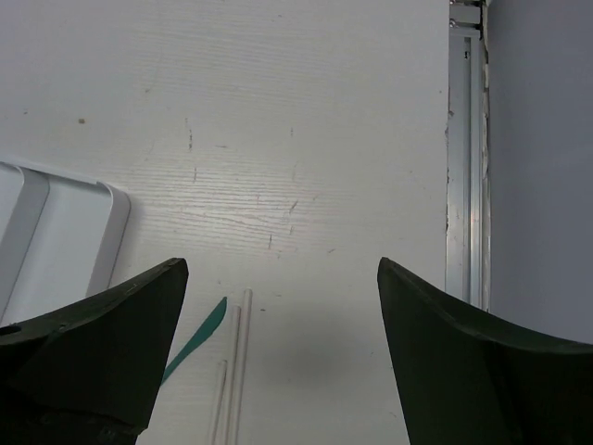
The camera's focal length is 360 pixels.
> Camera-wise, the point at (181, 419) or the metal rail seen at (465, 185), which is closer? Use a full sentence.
Of the point at (181, 419) and the metal rail seen at (465, 185), the one in front from the camera's view is the point at (181, 419).
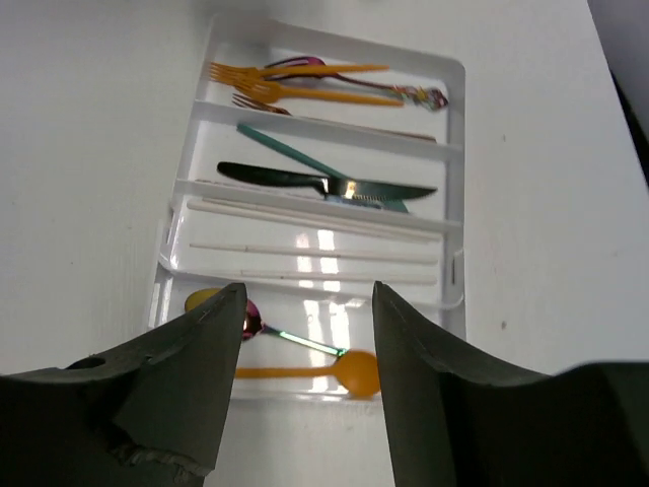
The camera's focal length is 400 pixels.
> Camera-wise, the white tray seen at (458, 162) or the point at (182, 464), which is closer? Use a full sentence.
Of the white tray seen at (458, 162) and the point at (182, 464), the one in front from the camera's view is the point at (182, 464).
